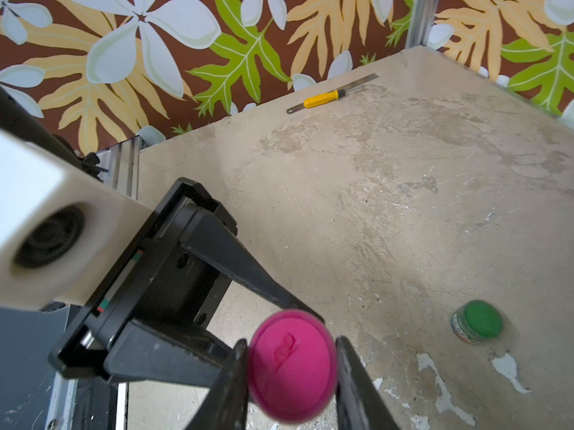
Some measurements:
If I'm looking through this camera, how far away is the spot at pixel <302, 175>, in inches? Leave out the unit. 16.3
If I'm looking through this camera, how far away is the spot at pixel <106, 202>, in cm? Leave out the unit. 7.3
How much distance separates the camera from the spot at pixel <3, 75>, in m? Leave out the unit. 0.417
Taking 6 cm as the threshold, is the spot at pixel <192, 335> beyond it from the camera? Yes.
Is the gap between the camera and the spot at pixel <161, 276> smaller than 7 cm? No.
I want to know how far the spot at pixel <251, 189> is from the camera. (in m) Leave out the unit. 0.416
